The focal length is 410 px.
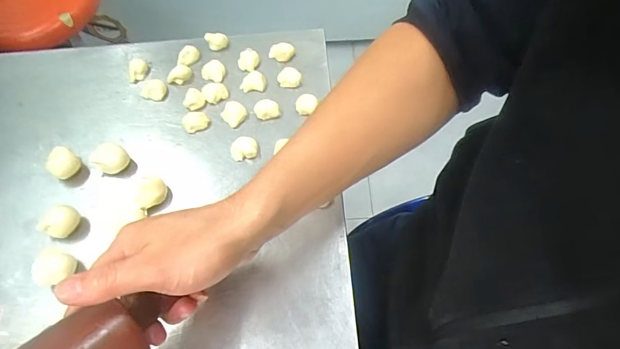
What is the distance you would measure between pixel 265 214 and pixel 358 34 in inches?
92.49

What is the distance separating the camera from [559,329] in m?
0.23

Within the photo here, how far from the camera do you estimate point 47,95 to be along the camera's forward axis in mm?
516

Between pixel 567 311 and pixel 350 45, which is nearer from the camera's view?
pixel 567 311

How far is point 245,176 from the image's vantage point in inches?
18.03

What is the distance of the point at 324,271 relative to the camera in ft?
1.28

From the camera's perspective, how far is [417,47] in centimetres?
33.4

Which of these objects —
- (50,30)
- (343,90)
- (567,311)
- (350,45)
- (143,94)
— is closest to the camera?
(567,311)

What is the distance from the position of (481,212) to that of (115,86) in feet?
1.50

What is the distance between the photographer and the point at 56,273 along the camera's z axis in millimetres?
378

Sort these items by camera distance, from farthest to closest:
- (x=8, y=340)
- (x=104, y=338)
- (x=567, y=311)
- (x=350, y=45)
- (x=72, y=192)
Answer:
(x=350, y=45) → (x=72, y=192) → (x=8, y=340) → (x=104, y=338) → (x=567, y=311)

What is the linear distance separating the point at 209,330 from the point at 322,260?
121 millimetres

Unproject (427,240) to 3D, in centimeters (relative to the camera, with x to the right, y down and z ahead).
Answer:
(12.7, 7.1, 43.9)

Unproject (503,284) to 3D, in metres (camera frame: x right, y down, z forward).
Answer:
(0.124, 0.070, 0.260)

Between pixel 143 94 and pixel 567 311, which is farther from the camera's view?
pixel 143 94

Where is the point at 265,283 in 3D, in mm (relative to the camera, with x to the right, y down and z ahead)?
(-43, 105, 392)

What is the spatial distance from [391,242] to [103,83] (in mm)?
422

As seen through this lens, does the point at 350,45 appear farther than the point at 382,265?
Yes

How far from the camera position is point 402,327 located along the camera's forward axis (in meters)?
0.41

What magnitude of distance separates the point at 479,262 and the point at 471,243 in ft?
0.05

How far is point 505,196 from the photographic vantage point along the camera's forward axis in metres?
0.27

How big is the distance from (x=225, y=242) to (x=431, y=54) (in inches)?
8.70

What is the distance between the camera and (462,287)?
11.27 inches
